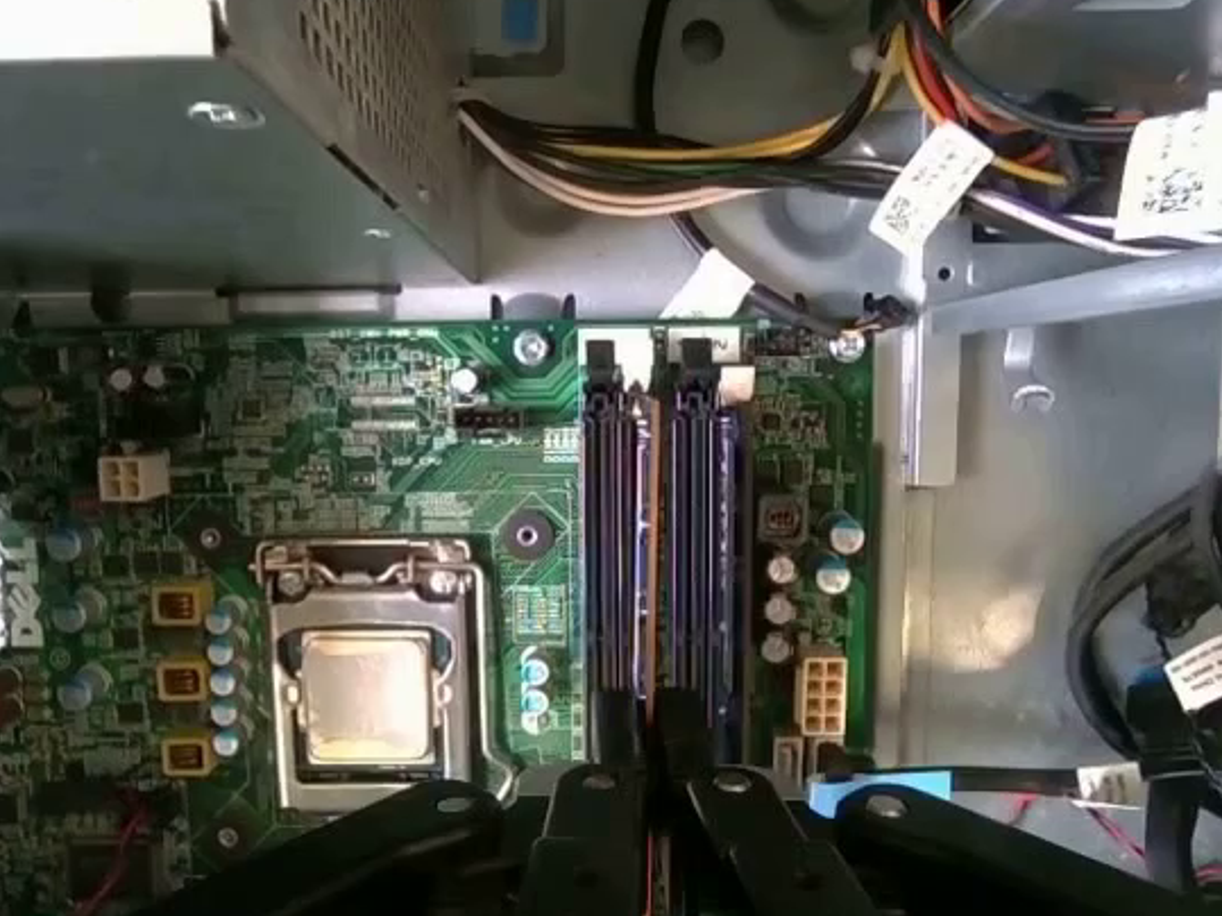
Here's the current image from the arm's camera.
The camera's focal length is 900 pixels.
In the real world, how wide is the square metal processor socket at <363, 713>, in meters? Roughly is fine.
Just about 0.03 m.
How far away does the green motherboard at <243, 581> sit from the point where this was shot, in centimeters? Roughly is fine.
21 cm.
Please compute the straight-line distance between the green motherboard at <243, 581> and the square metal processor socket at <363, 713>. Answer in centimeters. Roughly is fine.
About 4 cm, straight-line.
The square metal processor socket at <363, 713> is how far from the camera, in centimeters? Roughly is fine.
About 21 cm from the camera.
